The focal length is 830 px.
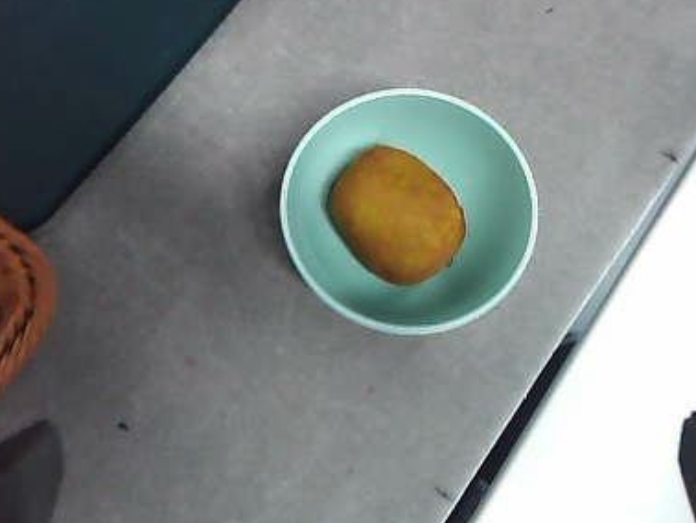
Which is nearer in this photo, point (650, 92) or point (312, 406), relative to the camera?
point (312, 406)

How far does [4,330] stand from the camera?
36.0 cm

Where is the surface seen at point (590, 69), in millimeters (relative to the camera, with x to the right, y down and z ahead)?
(136, -109, 465)

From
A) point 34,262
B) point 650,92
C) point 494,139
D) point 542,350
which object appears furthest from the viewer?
point 650,92

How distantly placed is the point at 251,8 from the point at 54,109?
12.1cm

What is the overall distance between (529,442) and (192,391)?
0.169 metres

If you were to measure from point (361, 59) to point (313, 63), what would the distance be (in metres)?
0.027

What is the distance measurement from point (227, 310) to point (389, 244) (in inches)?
3.69

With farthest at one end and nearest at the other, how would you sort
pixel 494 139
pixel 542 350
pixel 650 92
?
pixel 650 92, pixel 542 350, pixel 494 139

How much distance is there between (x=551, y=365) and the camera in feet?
1.417

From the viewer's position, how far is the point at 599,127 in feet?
1.496

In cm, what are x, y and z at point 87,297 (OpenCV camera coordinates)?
(-13.2, 1.8, 42.9)

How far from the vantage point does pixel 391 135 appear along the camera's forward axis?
1.380 feet

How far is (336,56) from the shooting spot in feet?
1.527

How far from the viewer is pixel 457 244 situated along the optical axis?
1.329 ft

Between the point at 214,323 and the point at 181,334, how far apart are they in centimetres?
1.7

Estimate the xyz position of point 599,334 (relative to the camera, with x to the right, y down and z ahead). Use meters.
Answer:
(0.129, 0.037, 0.428)

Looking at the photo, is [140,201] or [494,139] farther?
[140,201]

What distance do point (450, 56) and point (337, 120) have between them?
102 millimetres

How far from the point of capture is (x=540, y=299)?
432 mm

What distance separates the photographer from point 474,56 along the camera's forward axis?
0.466 metres

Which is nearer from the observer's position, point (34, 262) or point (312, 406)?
point (34, 262)

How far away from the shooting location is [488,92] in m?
0.461
